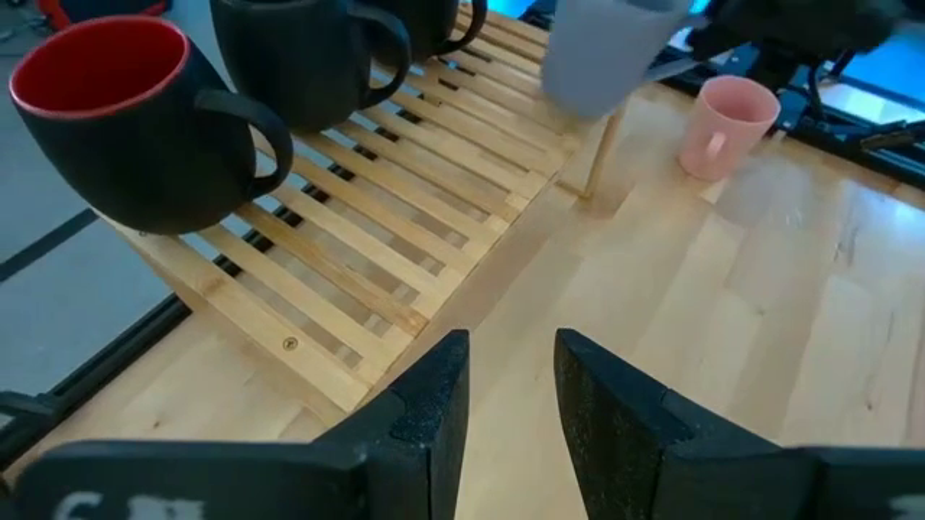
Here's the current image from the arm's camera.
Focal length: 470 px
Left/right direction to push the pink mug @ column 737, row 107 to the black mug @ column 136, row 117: left.
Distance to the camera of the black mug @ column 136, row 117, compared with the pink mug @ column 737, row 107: closer.
